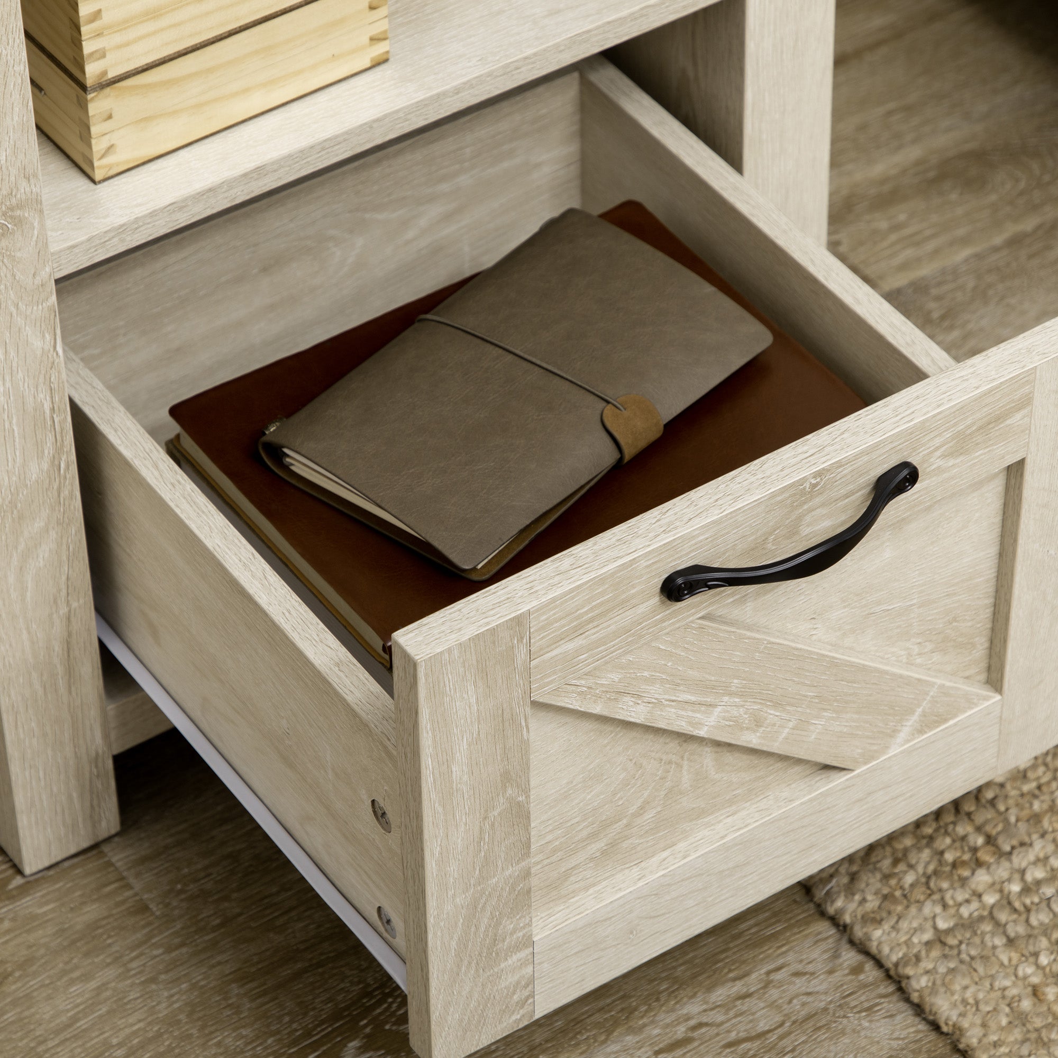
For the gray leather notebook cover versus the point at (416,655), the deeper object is the gray leather notebook cover.
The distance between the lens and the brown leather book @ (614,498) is 1.191 metres.
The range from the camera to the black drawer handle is 1.055 metres.
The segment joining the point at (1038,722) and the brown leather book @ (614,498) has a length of 0.236 metres.
